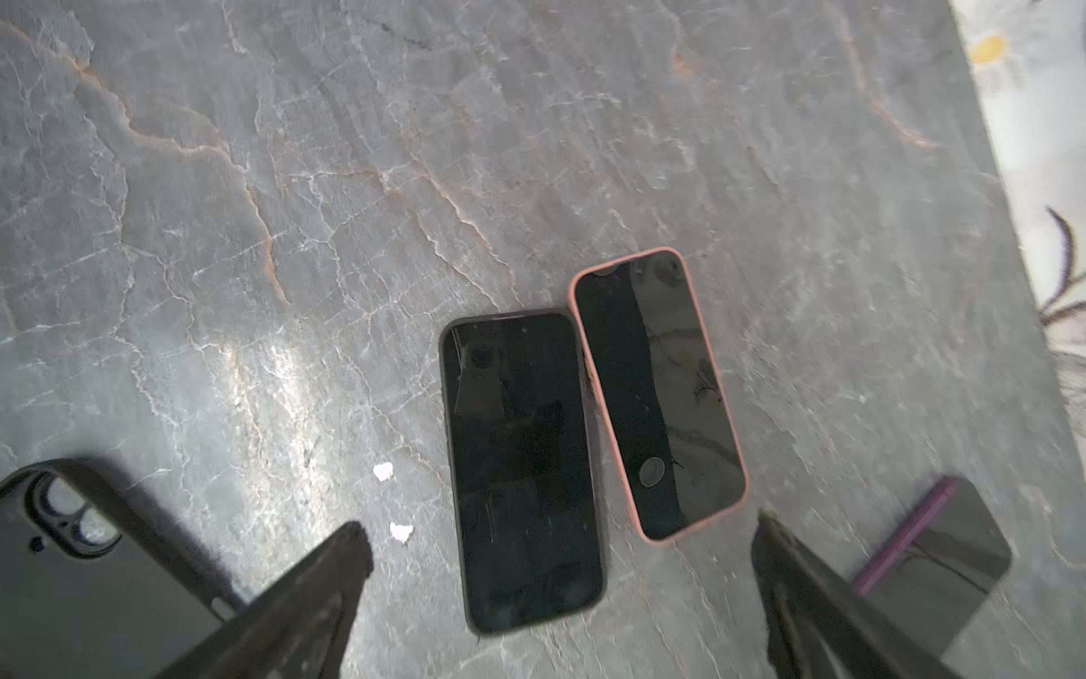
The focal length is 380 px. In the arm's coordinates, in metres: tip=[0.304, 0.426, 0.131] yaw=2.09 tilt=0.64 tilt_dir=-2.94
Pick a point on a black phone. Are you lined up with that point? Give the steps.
Black phone: pixel (521, 470)
Going straight down, the gripper lands at: (506, 460)
Error right in the picture: about 0.008 m
Error up in the picture: about -0.006 m
Picture right, in the arm's axes = (cos(yaw), sin(yaw)) = (cos(2.09), sin(2.09)) = (-0.496, 0.868)
Picture up, in the arm's axes = (-sin(yaw), cos(yaw)) = (-0.868, -0.496)
Move = error right * picture right + error up * picture up = 0.008 * (-0.496, 0.868) + (-0.006) * (-0.868, -0.496) = (0.001, 0.010) m
New position = tip + move = (0.304, 0.426) + (0.001, 0.010) = (0.305, 0.436) m
Length of the move = sqrt(0.001^2 + 0.010^2) = 0.010 m
Lined up (within 0.02 m)? 0.010 < 0.02, so yes
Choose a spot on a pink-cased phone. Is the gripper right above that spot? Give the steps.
Pink-cased phone: pixel (658, 394)
Going straight down, the gripper lands at: (506, 460)
Error right in the picture: about 0.085 m
Error up in the picture: about 0.031 m
Picture right, in the arm's axes = (cos(yaw), sin(yaw)) = (cos(2.09), sin(2.09)) = (-0.496, 0.868)
Picture up, in the arm's axes = (-sin(yaw), cos(yaw)) = (-0.868, -0.496)
Move = error right * picture right + error up * picture up = 0.085 * (-0.496, 0.868) + 0.031 * (-0.868, -0.496) = (-0.069, 0.058) m
New position = tip + move = (0.304, 0.426) + (-0.069, 0.058) = (0.235, 0.484) m
Length of the move = sqrt((-0.069)^2 + 0.058^2) = 0.090 m
Lined up (within 0.02 m)? 0.090 >= 0.02, so no
